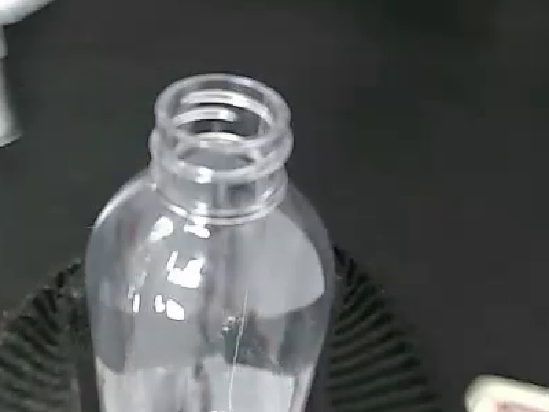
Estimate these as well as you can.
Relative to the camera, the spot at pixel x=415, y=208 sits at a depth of 24.1 centimetres.
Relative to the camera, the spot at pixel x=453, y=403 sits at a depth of 9.4 centimetres.
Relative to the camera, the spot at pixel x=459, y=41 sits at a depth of 22.5 centimetres.
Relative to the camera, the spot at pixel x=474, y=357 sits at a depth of 26.9 centimetres.
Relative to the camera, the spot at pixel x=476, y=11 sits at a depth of 22.3 centimetres.
